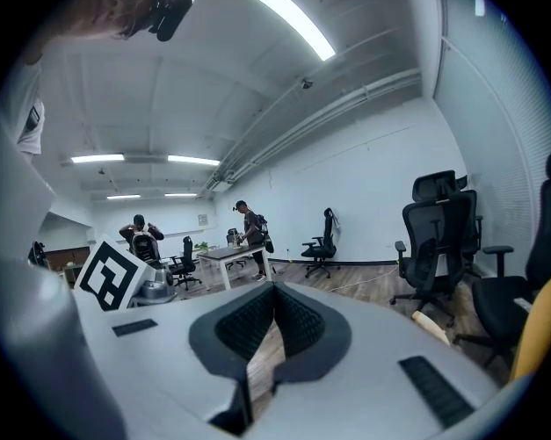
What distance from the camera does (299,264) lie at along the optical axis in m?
2.99

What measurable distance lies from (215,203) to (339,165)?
595.8 cm

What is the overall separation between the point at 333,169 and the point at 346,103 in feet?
3.87

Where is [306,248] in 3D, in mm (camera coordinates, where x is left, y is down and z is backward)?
(-690, 634, -2902)

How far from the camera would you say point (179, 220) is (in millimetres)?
5267

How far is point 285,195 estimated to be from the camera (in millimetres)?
3209

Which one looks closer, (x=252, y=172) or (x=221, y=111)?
(x=221, y=111)

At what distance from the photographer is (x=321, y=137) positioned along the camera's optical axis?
7.852ft

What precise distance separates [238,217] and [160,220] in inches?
142.06

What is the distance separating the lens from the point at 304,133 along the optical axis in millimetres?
2289

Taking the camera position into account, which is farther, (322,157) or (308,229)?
(308,229)

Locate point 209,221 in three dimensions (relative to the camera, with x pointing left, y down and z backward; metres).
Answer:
(3.239, 0.088, -6.140)

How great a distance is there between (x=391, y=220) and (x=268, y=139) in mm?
3321

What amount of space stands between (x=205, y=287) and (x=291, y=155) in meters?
3.56

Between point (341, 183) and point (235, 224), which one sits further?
point (235, 224)

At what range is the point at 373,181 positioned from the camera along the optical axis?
1832 millimetres

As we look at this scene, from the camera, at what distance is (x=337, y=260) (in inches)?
94.59

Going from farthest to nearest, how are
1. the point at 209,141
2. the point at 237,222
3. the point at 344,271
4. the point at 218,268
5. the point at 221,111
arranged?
the point at 237,222, the point at 218,268, the point at 209,141, the point at 221,111, the point at 344,271

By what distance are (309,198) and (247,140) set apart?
232.0 cm

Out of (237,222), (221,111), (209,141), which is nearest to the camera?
(221,111)

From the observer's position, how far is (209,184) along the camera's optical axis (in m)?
4.65

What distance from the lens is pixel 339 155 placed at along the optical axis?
2190 millimetres

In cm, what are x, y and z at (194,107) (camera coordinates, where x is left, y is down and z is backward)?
(168.5, -233.2, -200.6)
